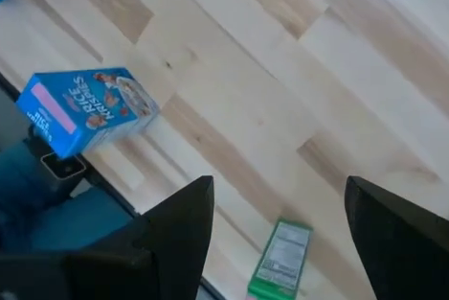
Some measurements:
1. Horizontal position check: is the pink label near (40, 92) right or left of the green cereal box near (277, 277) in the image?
left
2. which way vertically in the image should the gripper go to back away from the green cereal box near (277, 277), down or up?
up
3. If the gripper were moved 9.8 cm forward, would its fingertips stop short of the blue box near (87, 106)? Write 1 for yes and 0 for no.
1
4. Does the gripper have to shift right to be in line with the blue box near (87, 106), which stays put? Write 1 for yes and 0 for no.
0
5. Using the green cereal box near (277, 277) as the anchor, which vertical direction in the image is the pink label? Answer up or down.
up
